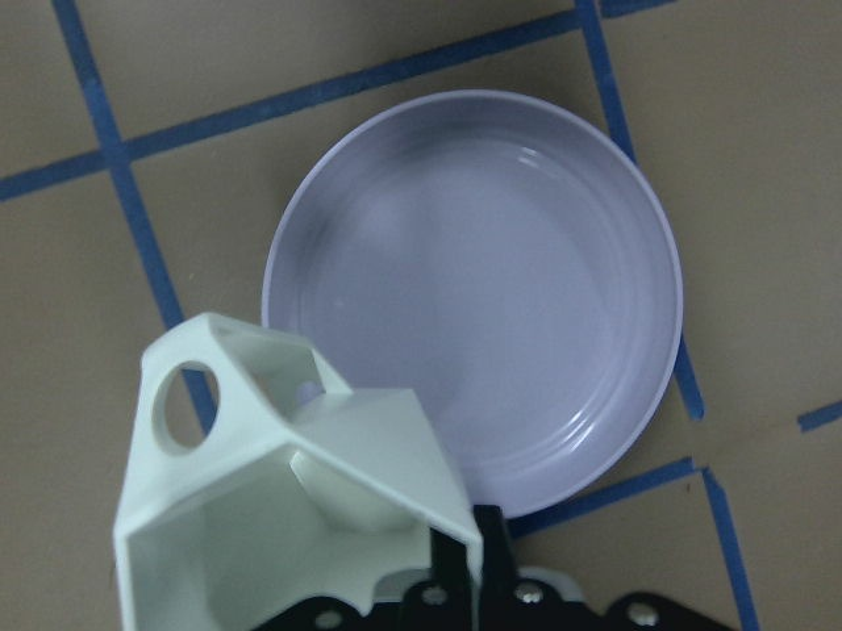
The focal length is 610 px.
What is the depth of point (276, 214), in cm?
30.2
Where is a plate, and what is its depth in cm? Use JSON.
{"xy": [475, 255], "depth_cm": 31.6}
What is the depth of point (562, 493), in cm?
30.4
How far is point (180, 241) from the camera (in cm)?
29.7
